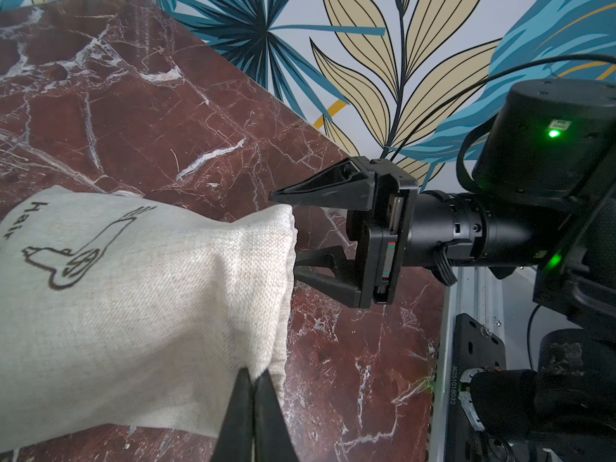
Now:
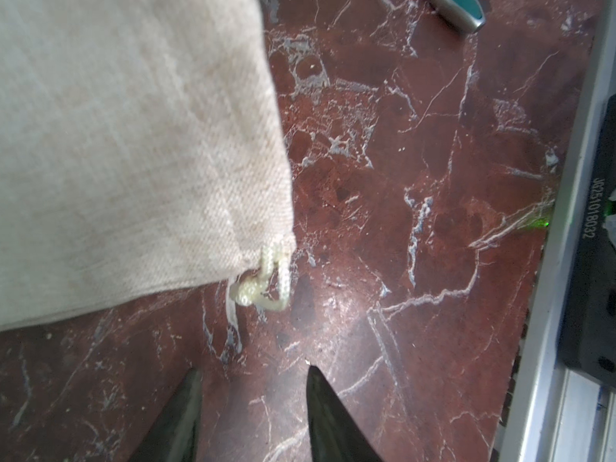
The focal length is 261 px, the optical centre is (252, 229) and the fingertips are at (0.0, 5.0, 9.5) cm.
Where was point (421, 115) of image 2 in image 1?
[363, 311]
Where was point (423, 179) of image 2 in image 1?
[365, 353]
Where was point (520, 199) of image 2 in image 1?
[417, 373]
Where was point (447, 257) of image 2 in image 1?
[380, 409]
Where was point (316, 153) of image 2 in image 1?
[307, 327]
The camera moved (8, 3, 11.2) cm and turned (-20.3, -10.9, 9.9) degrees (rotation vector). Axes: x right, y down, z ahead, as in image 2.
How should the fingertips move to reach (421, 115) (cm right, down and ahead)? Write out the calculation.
Same point in image 1: (363, 311)
Lens distortion: small, but non-square pixels can throw off triangulation
Estimated depth ≈ 18.5 cm
Right of the camera ≈ 11.9 cm
Down from the camera ≈ -7.6 cm
From the fingertips = (right, down, depth) - fingertips = (11.9, -7.6, 18.5) - (0.0, 5.0, 9.5) = (11.9, -12.6, 9.0) cm
Would the fingertips close on that exact spot? no
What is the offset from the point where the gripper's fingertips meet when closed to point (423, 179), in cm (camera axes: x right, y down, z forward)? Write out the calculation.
Same point in image 1: (365, 353)
Lens distortion: small, but non-square pixels can throw off triangulation
Estimated depth ≈ 17.7 cm
Right of the camera ≈ 11.6 cm
Down from the camera ≈ -3.2 cm
From the fingertips = (right, down, depth) - fingertips = (11.6, -3.2, 17.7) - (0.0, 5.0, 9.5) = (11.6, -8.2, 8.2) cm
Would the fingertips close on that exact spot? no
